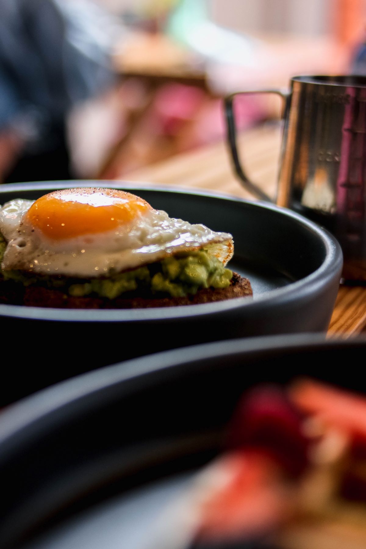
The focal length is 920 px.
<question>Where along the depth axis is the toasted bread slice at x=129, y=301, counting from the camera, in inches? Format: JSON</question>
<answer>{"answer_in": 13.2}</answer>
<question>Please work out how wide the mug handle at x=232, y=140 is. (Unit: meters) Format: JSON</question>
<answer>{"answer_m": 0.035}</answer>
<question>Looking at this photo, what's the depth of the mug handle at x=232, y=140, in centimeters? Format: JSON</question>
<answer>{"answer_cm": 47.5}</answer>
